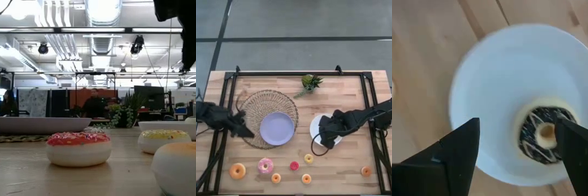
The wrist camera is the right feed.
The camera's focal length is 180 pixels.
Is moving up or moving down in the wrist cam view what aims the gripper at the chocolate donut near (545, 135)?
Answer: down
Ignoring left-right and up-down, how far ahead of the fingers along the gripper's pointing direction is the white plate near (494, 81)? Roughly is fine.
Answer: 12 cm
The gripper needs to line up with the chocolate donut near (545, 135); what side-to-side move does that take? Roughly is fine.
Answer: right by 4 cm
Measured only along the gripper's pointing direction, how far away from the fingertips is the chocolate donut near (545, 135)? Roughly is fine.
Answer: 8 cm
